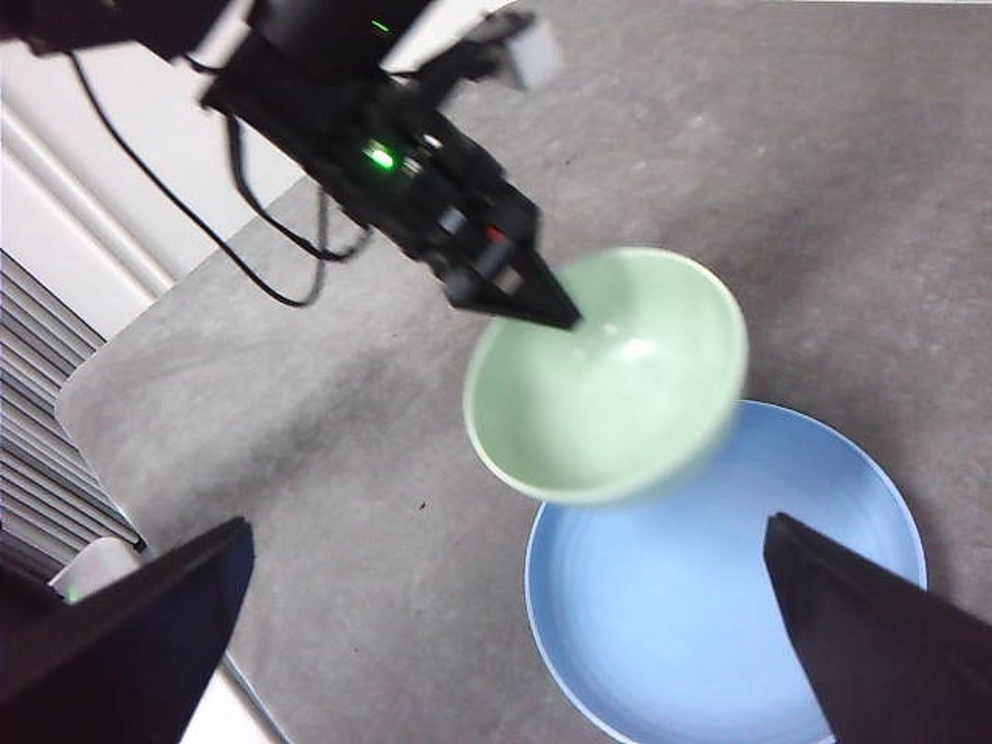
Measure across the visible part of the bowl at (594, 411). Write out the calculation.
Actual size ≈ 14.7 cm
Opposite edges: (491, 469), (729, 291)
Size in pixels = √((729 − 491)² + (469 − 291)²) = 297 px
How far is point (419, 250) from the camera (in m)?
0.337
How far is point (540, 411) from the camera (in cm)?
39.5
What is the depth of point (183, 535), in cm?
54.4
